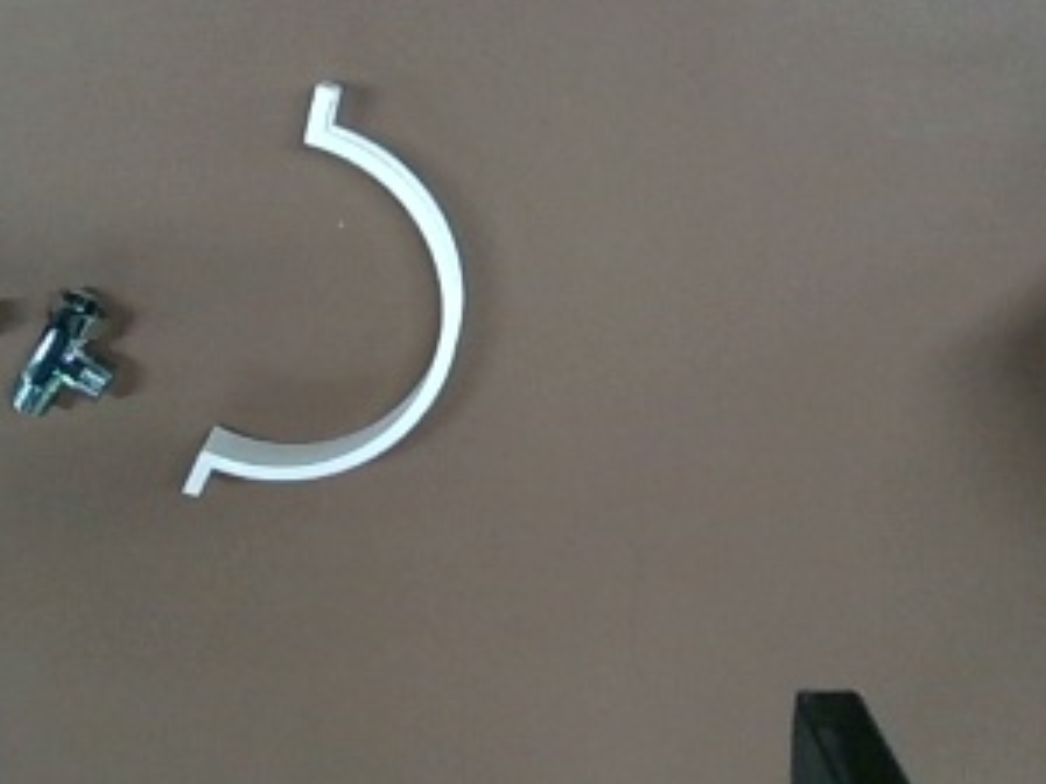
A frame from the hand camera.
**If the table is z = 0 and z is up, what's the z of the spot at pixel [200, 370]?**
It's 0.0 centimeters up.

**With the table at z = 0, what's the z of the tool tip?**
The tips are 43.6 centimeters up.

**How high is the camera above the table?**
It's 58.5 centimeters up.

